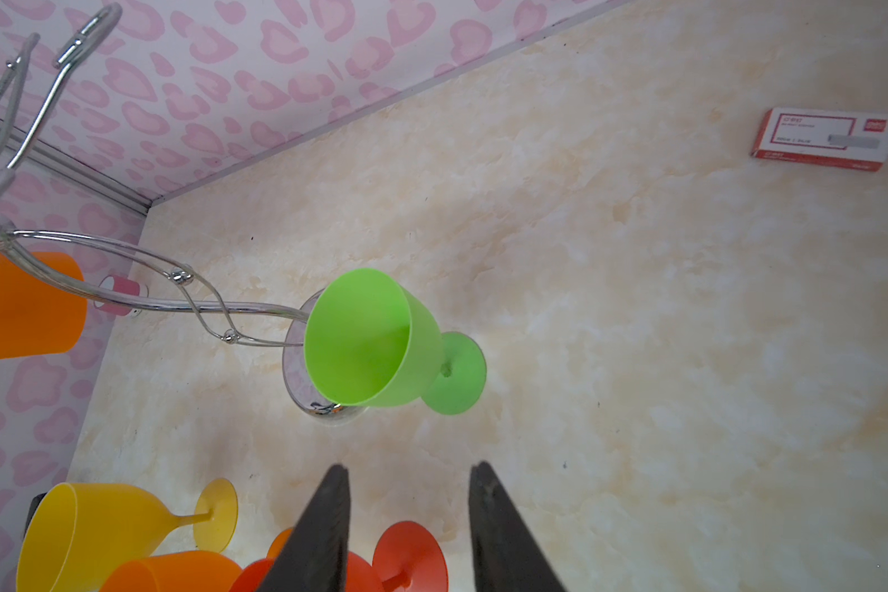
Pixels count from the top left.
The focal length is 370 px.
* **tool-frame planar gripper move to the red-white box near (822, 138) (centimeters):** 32 to the right, then 4 up
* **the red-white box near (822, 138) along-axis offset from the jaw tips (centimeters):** 23
